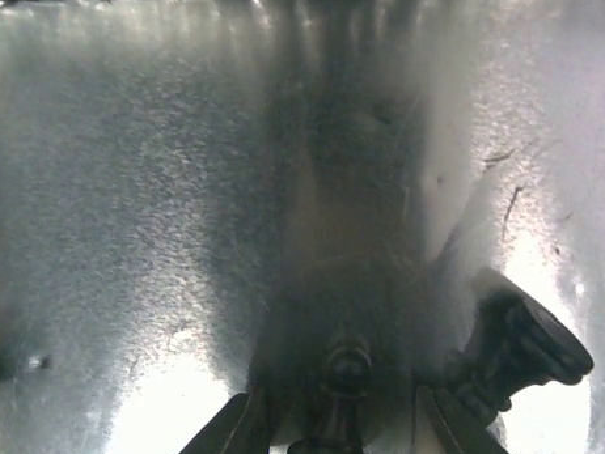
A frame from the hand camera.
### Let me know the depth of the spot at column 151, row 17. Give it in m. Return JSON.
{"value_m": 0.091}

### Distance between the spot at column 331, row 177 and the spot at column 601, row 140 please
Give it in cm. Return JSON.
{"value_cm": 4.8}

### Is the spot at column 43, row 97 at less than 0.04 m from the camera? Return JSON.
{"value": false}

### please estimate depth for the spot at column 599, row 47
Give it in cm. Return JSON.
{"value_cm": 8.5}

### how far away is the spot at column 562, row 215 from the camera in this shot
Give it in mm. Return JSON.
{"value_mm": 89}

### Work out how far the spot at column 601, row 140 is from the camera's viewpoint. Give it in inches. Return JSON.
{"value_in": 3.4}

